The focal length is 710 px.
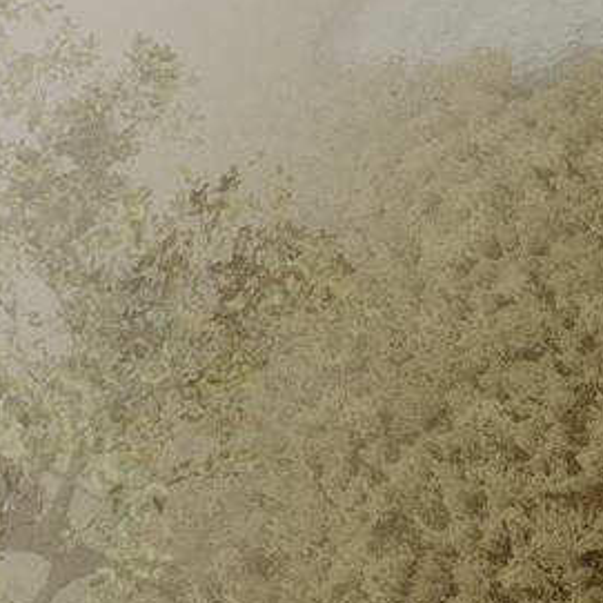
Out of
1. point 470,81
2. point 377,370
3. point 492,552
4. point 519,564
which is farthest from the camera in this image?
point 470,81

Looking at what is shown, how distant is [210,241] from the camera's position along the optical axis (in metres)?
8.05

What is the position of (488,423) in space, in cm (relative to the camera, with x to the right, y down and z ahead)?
(216, 137, 802)

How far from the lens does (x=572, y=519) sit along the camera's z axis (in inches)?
271

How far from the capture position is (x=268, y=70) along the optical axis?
20.0 meters

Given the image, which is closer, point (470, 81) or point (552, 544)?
point (552, 544)

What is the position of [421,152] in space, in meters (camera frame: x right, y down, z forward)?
(2.03, -2.50, 11.55)

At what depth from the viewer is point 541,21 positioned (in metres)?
12.4

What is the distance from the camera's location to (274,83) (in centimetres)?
1888

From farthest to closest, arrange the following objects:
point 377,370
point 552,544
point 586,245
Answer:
point 377,370 > point 586,245 > point 552,544

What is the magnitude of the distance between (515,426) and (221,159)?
536 inches

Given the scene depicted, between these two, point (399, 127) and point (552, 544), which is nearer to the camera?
point (552, 544)

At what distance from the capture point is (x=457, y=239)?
10167 millimetres

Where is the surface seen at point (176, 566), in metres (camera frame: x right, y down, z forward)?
(-1.74, 3.79, 10.78)

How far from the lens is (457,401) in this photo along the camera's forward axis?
847cm

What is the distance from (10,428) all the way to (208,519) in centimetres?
559

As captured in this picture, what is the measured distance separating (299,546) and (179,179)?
1412cm

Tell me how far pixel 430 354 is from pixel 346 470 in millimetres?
1948

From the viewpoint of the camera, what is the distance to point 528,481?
740 cm

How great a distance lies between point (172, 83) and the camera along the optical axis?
34.9 feet

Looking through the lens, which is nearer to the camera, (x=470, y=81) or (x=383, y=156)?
(x=470, y=81)

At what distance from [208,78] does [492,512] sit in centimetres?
2075
